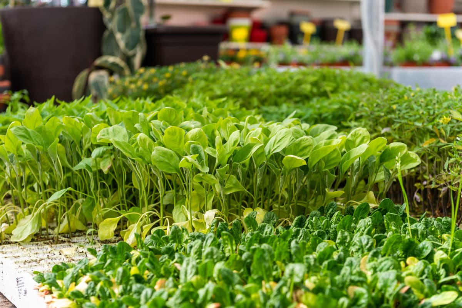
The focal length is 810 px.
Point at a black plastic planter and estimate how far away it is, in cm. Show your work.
Location: (181, 44)
Edges: (147, 48), (222, 38)
Size in pixels = √((222 - 147)² + (48 - 38)²) = 76 px
Real size ≈ 33.4 cm
Depth = focal length · real size / size in pixels = 810 · 33.4 / 76 = 356.0 cm
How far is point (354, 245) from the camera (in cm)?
185.6
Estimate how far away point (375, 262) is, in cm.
179.7
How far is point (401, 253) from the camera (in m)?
1.836
